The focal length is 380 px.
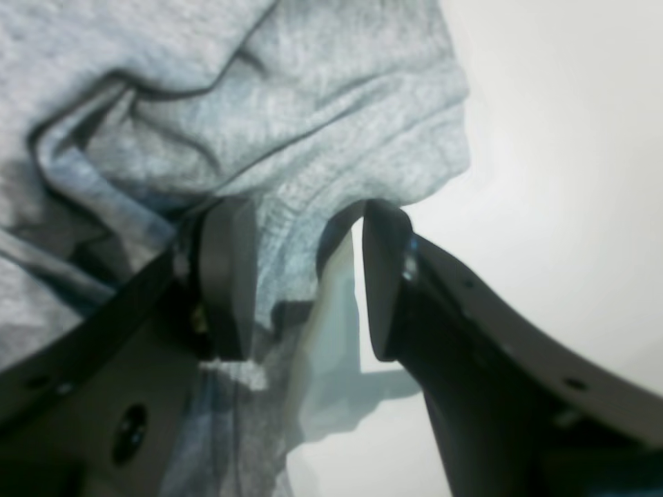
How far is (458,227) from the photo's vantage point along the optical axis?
0.150 metres

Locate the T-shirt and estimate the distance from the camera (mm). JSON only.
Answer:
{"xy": [197, 110], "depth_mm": 102}

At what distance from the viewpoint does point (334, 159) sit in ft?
0.383

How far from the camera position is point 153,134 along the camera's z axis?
101 millimetres

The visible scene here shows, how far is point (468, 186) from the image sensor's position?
0.146 metres

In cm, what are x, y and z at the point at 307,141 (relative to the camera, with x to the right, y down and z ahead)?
(-0.7, -3.2, 11.4)

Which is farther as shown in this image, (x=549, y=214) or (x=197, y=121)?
(x=549, y=214)

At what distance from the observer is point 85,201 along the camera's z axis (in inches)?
3.63

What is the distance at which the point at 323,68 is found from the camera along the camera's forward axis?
0.110 meters

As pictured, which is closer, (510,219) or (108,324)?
(108,324)

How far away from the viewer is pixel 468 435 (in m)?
0.069

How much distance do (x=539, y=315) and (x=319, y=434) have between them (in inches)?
4.39

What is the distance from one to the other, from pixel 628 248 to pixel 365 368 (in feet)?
0.449

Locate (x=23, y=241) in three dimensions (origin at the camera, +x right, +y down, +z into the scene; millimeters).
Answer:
(-73, -2, 89)

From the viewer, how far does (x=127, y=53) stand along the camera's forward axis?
0.089 m

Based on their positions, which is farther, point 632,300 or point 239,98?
point 632,300

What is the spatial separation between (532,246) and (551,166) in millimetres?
34

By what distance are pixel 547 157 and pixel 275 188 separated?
0.111m
